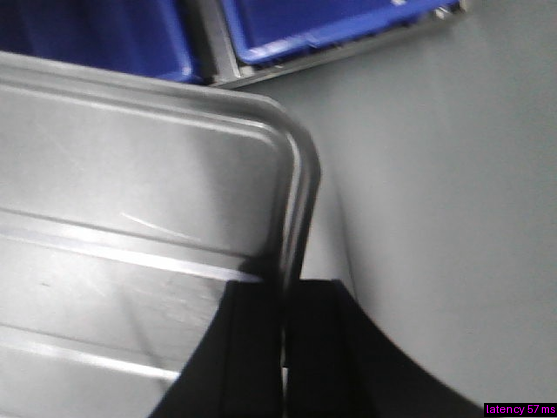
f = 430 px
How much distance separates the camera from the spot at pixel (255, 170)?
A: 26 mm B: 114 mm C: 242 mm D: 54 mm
B
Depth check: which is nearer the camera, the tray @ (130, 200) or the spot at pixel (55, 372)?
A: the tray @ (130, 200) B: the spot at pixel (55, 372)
A
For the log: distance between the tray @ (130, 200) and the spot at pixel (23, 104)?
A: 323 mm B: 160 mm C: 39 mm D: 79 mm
C
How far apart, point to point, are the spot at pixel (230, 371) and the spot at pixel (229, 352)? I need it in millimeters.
6 mm.
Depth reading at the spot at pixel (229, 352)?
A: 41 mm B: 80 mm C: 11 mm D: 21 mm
B
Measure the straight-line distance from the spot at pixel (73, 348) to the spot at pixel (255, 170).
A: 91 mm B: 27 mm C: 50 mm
A
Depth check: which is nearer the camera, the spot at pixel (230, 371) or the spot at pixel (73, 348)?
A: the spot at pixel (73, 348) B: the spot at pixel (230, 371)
B
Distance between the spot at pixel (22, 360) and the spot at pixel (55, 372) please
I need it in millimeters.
13 mm.
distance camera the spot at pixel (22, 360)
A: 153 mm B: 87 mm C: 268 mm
A
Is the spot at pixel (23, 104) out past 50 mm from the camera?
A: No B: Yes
B
